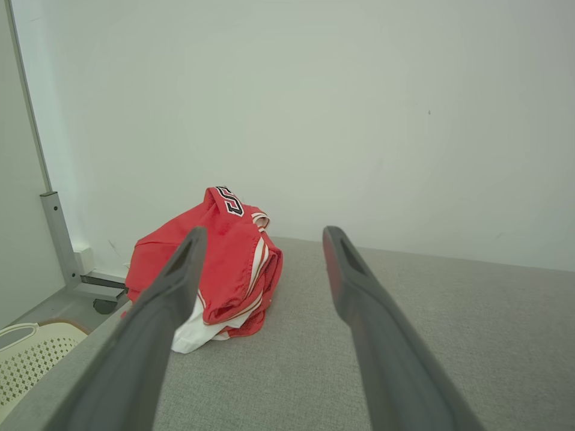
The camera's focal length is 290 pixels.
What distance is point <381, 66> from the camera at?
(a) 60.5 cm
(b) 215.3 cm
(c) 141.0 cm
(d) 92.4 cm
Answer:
(a) 60.5 cm
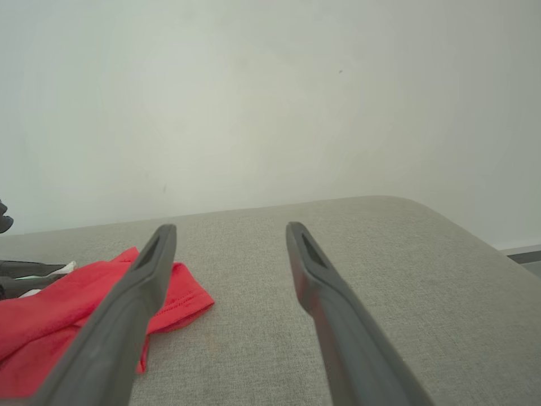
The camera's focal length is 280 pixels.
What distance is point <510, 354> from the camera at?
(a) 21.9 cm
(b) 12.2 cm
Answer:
(a) 21.9 cm
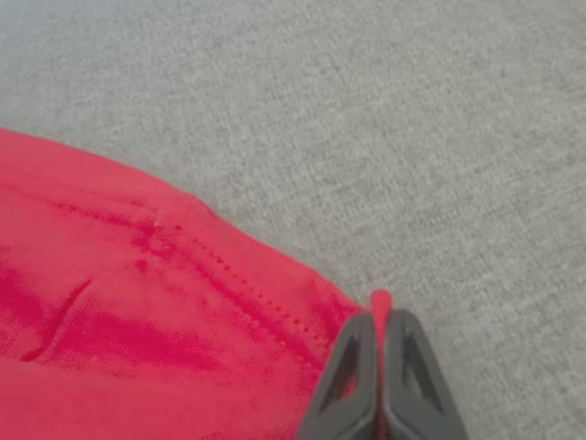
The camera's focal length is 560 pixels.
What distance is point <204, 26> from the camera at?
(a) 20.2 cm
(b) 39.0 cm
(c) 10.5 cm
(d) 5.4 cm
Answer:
(a) 20.2 cm
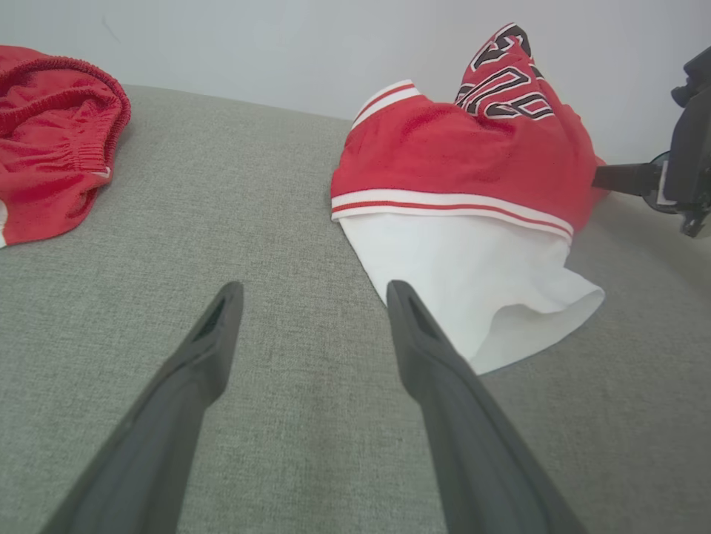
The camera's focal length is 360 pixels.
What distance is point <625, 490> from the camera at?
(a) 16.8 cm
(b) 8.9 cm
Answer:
(a) 16.8 cm
